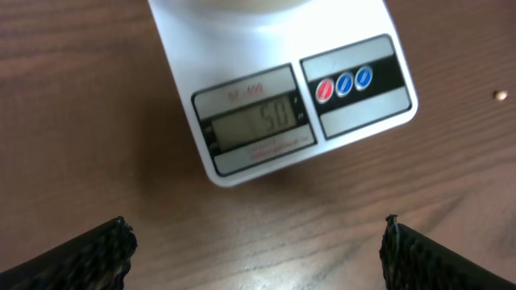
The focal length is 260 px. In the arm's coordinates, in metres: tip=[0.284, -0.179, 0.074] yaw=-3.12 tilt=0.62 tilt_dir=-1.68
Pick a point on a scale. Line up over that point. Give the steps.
Scale: at (294, 84)
Spot straight below the gripper: (246, 215)
Error right in the image ≈ 0.028 m
Error up in the image ≈ 0.083 m
Image right, in the arm's axes = (cos(yaw), sin(yaw)) = (cos(-3.12), sin(-3.12)) = (-1.000, -0.022)
Image up, in the arm's axes = (-sin(yaw), cos(yaw)) = (0.022, -1.000)
Move = error right × image right + error up × image up = 0.028 × (-1.000, -0.022) + 0.083 × (0.022, -1.000) = (-0.026, -0.084) m
Goal = tip + move = (0.284, -0.179) + (-0.026, -0.084) = (0.258, -0.263) m
Distance to move = √((-0.026)² + (-0.084)²) = 0.088 m
Lined up to begin with (within 0.02 m)? 0.088 ≥ 0.02, so no
